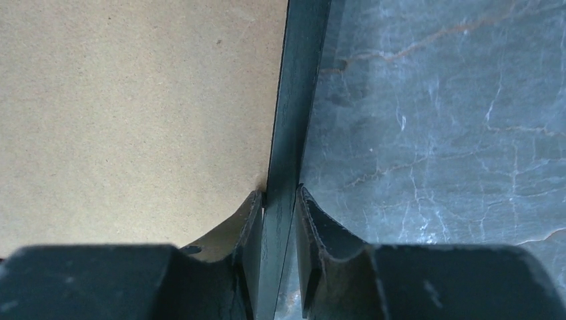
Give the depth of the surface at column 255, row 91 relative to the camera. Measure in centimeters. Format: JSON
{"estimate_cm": 12.9}
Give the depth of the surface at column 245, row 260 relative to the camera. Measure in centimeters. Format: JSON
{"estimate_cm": 7.1}
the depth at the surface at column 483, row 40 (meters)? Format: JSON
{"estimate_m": 0.112}
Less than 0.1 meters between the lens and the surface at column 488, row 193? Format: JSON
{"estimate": false}
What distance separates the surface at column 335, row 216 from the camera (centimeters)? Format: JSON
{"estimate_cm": 16.2}
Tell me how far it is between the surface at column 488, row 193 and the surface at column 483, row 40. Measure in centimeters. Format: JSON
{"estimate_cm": 7.6}
